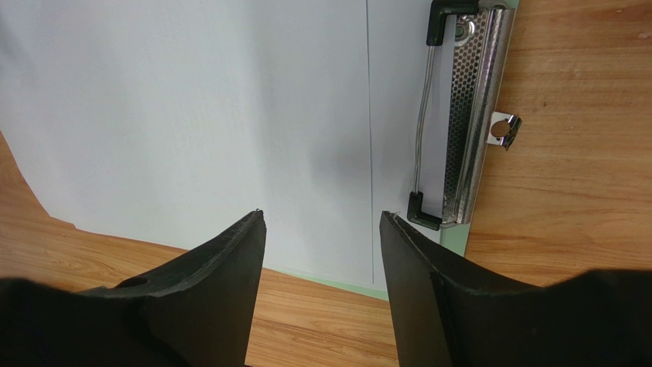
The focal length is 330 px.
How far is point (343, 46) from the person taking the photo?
0.458 ft

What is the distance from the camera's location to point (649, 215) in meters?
0.131

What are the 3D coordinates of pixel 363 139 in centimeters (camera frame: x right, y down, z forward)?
(1.8, -2.1, 15.7)

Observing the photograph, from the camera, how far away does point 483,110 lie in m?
0.128

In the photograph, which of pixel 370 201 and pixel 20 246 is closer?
pixel 370 201

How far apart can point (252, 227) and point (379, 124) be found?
72mm

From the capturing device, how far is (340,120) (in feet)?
0.512

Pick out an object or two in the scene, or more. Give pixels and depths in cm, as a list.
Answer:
- sheets (190,112): 18.5 cm
- metal clip (462,112): 13.2 cm

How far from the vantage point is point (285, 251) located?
21.0 cm

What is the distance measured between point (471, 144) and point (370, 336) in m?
0.148

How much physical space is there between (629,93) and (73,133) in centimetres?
30.6

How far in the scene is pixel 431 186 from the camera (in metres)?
0.156

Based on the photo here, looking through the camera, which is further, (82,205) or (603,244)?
(82,205)

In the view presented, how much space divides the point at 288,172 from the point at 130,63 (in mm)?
108

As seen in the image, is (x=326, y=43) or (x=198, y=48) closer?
(x=326, y=43)

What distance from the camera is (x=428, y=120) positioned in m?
0.143

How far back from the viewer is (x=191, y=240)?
0.239 m

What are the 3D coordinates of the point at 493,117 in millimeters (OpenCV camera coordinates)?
(67, -27, 134)
